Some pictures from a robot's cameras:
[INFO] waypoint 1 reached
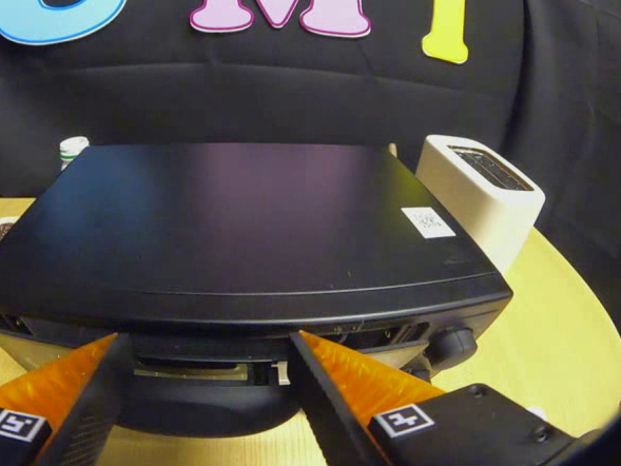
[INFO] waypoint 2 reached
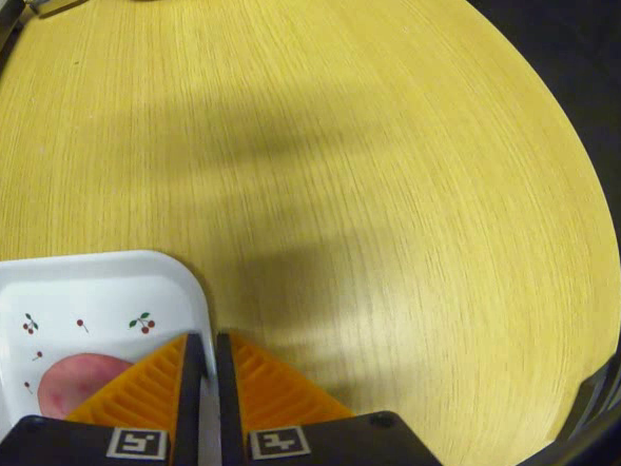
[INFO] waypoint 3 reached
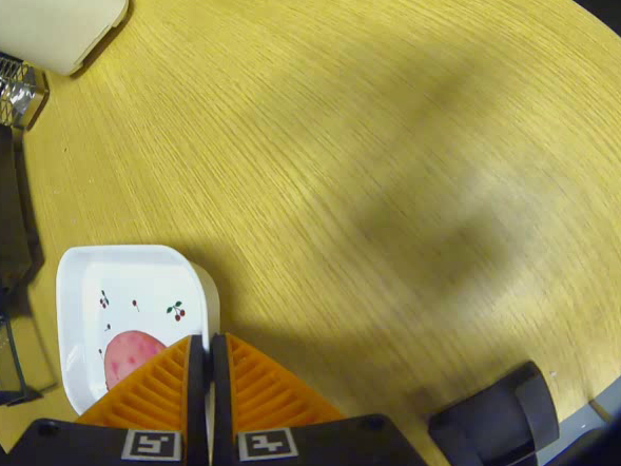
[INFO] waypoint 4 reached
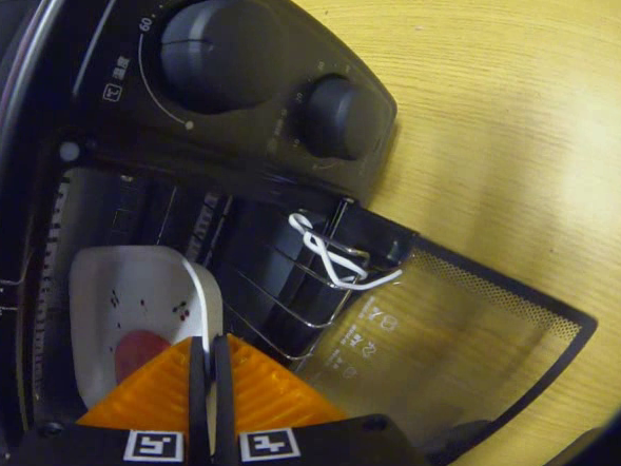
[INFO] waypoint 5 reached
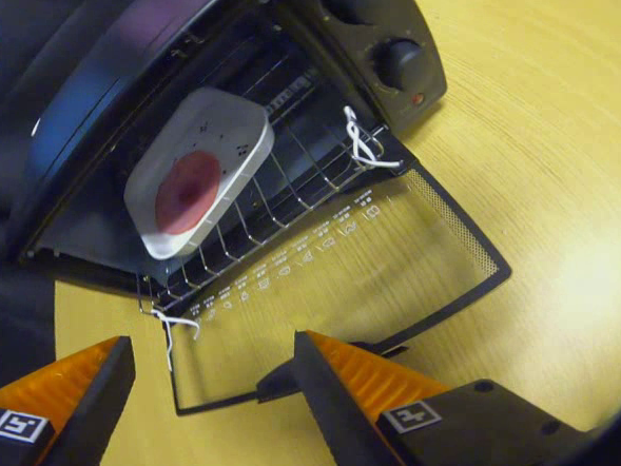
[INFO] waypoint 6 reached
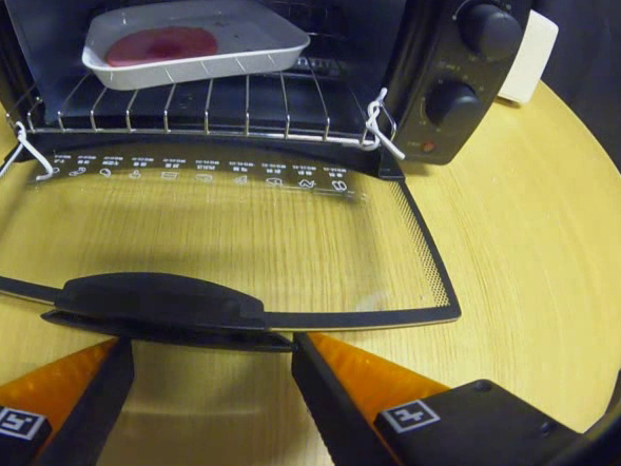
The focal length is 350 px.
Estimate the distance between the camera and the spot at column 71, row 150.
195 millimetres.
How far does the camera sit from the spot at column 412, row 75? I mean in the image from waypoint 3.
152 millimetres.
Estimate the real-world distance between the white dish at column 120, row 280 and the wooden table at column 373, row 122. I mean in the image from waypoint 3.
185 millimetres.
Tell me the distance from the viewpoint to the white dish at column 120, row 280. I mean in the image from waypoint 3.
197 millimetres.
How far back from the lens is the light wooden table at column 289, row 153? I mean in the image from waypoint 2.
176 millimetres.
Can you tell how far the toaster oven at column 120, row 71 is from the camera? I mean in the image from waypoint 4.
64 millimetres.
